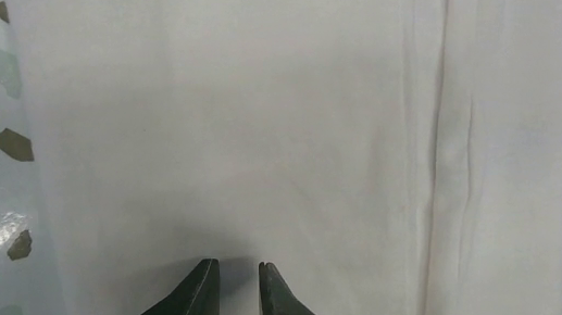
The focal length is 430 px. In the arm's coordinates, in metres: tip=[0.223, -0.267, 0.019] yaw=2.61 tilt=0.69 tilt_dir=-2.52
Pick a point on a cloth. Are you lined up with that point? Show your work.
Cloth: pixel (339, 110)
Spot straight below the gripper: (229, 259)
Error right in the image ≈ 0.042 m
Error up in the image ≈ 0.055 m
Image right, in the arm's axes = (cos(yaw), sin(yaw)) = (cos(2.61), sin(2.61)) = (-0.862, 0.507)
Image up, in the arm's axes = (-sin(yaw), cos(yaw)) = (-0.507, -0.862)
Move = error right × image right + error up × image up = 0.042 × (-0.862, 0.507) + 0.055 × (-0.507, -0.862) = (-0.064, -0.026) m
New position = tip + move = (0.223, -0.267) + (-0.064, -0.026) = (0.159, -0.293) m
Length of the move = √((-0.064)² + (-0.026)²) = 0.069 m
Lined up (within 0.02 m)? 0.069 ≥ 0.02, so no
